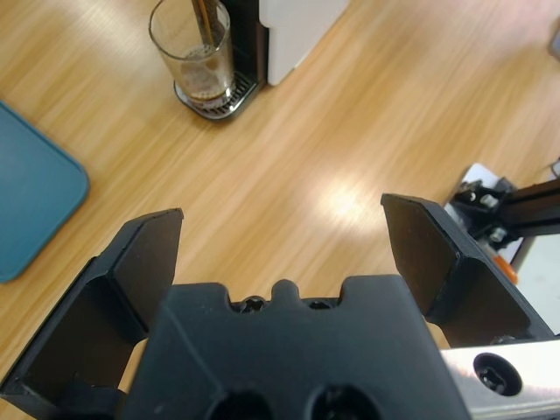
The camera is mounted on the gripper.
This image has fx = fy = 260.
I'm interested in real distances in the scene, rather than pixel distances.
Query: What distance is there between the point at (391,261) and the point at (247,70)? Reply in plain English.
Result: The actual distance between the point at (391,261) and the point at (247,70) is close to 12 in.
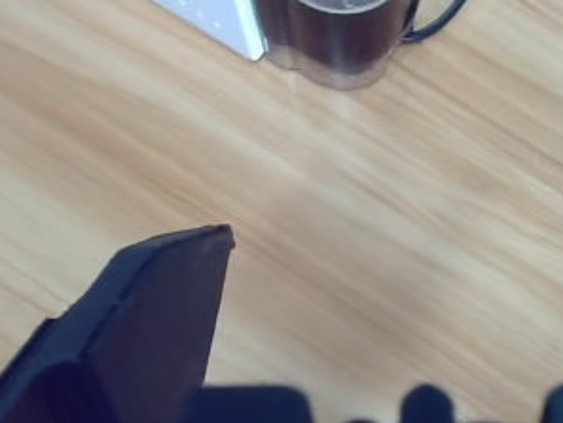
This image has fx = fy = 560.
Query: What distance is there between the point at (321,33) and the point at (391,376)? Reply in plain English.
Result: The actual distance between the point at (321,33) and the point at (391,376) is close to 7 in.
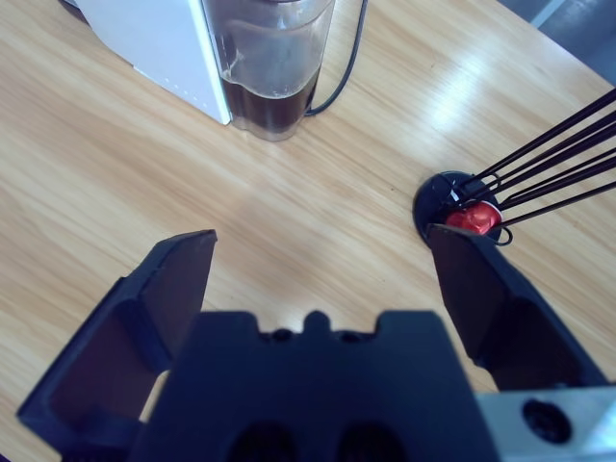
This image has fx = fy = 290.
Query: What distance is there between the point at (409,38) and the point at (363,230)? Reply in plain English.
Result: The actual distance between the point at (409,38) and the point at (363,230) is close to 11 in.
